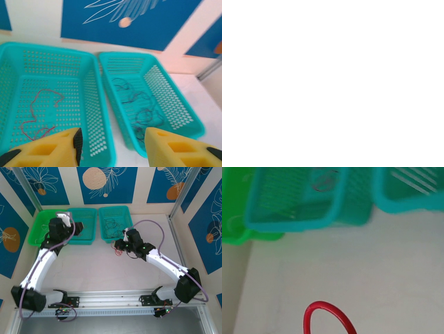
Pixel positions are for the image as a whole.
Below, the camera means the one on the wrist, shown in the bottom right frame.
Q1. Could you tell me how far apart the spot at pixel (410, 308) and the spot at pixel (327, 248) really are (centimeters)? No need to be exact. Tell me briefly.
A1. I'd say 20 centimeters.

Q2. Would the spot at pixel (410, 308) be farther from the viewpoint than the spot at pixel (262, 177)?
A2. no

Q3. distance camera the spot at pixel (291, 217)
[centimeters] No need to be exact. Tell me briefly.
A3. Close to 51 centimeters.

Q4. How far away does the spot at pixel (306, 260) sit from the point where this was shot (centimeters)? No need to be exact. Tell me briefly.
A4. 48 centimeters, roughly.

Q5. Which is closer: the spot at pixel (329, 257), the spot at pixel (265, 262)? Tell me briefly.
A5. The spot at pixel (329, 257) is closest.

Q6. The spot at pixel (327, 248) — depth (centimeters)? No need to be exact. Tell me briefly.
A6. Roughly 44 centimeters from the viewpoint.

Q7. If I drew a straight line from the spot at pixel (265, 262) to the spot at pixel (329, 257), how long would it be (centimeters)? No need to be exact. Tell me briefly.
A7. 24 centimeters

